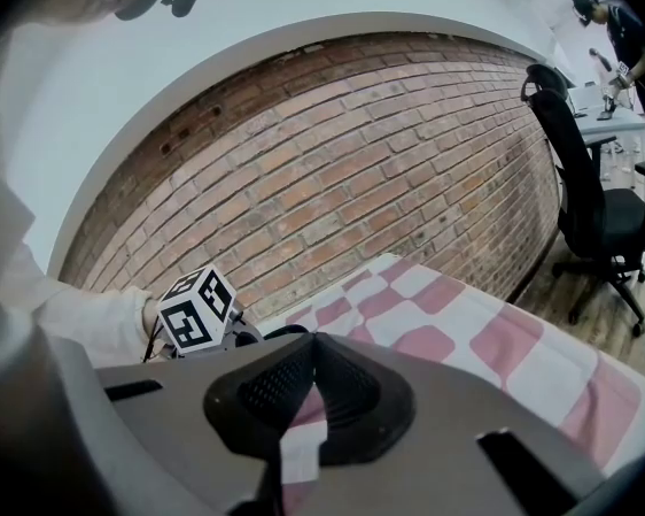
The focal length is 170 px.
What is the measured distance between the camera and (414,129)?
0.435 m

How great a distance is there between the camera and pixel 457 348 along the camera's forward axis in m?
0.164

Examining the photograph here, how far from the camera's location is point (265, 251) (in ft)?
1.540

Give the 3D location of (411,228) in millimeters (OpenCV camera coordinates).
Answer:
(278, -91, 504)

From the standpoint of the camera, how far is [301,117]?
0.397m

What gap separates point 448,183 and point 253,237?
650mm

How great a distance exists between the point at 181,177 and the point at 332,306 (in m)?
0.551

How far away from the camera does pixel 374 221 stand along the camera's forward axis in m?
0.485

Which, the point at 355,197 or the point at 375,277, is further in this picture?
the point at 355,197

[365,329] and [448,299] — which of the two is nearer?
[448,299]

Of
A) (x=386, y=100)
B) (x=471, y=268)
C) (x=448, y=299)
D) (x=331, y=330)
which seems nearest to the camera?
(x=448, y=299)

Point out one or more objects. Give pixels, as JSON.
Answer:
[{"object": "black office chair", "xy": [593, 186]}]

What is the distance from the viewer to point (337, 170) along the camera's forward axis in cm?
44.2

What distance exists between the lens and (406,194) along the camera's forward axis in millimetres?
479

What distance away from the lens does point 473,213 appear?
1.715ft

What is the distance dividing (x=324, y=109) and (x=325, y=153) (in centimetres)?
13.7

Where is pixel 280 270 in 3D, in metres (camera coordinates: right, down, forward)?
(-0.119, 0.036, 0.485)

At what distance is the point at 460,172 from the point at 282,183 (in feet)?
2.003
